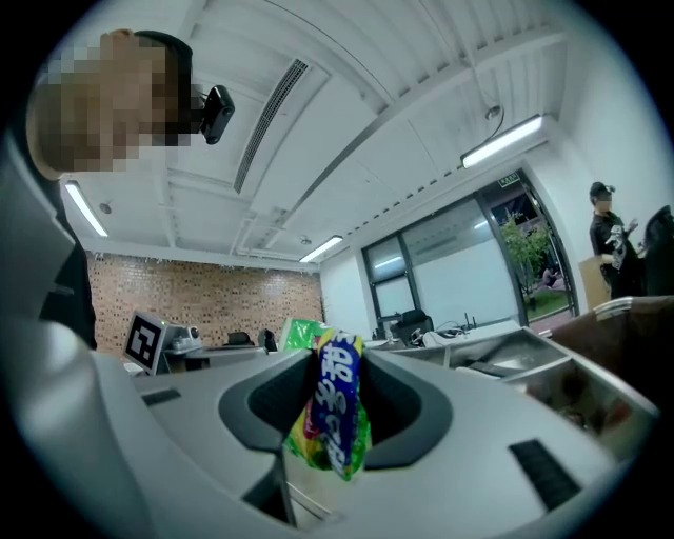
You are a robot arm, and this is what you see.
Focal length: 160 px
Distance from camera to the surface at (x=335, y=241): does it exceed 20 ft?
No.
Is the surface at (x=339, y=120) located more distant from the camera compared to the surface at (x=290, y=264)?
No.
More than 5 ft between the camera and the surface at (x=396, y=251)?
Yes.
i need the depth for the surface at (x=249, y=268)
10.9 ft.
How much distance separates the camera from the surface at (x=259, y=205)?
5.9 ft.
From the surface at (x=205, y=234), how far is the surface at (x=249, y=268)?
3.9 ft.
I need to know if the surface at (x=205, y=234) is closer than 4 ft to the camera.
No.
How far does the surface at (x=259, y=205) sit from the surface at (x=335, y=241)?
4.7 ft.
